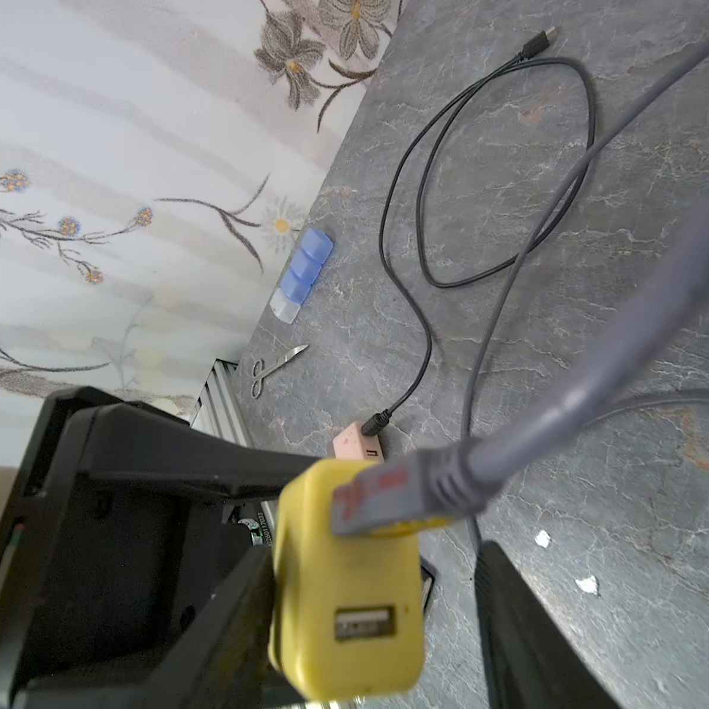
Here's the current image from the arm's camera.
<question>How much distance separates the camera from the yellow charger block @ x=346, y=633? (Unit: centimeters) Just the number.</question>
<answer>8.4</answer>
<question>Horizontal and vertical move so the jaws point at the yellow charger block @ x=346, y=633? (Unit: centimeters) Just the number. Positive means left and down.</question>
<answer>0.5, 0.1</answer>
